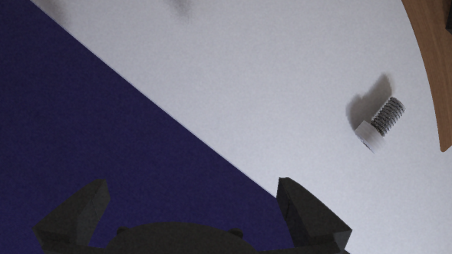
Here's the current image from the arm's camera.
Input: to point at the bolt how must the gripper move in left right and up down
Give it in millimeters.
Output: right by 161, up by 7
Input: to point at the point at (440, 46) how must the gripper move in left right and up down
Give it in millimeters.
Output: right by 252, up by 90
Input: to point at the point at (389, 27) how must the gripper move in left right and up down
Give it in millimeters.
Output: right by 172, up by 96
Input: What's the camera's distance to the bolt, in millimeters? Just the number.
Output: 190
Input: How deep is the point at (389, 27) relative to the fingertips, in the gripper's pointing direction, in millimeters? Just the number.
Output: 90
